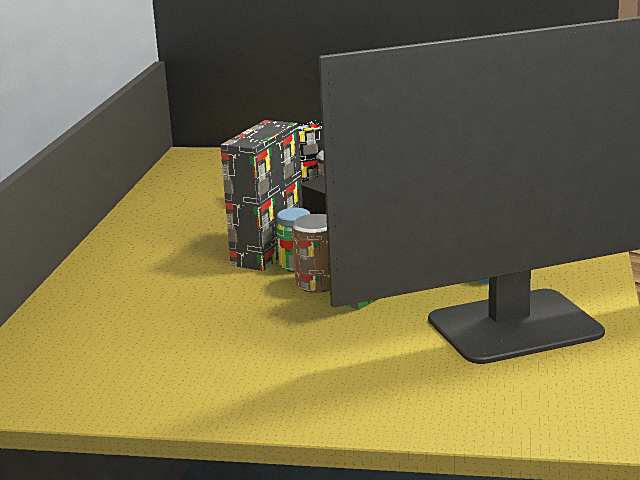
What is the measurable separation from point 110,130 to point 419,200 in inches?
34.06

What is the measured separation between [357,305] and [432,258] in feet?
0.682

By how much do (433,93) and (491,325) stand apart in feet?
1.221

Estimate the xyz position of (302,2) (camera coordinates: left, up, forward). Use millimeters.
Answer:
(38, 511, 2392)

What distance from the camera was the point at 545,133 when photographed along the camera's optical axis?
5.022ft

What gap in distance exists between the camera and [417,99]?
1.450 meters

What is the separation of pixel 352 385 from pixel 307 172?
2.315 feet

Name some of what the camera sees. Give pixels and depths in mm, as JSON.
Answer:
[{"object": "monitor", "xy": [483, 175], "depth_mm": 1523}]

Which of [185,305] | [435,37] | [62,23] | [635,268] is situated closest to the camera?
[185,305]

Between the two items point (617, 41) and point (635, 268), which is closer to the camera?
point (617, 41)

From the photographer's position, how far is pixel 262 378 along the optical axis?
1.530 meters

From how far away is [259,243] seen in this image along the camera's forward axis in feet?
6.065

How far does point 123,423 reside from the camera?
56.62 inches

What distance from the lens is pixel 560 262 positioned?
5.302 feet

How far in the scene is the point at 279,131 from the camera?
1864 millimetres

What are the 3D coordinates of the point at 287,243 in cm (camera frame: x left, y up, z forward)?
(5.4, -0.6, 183.3)

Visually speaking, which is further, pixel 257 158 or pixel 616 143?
pixel 257 158

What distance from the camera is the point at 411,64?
4.692 feet
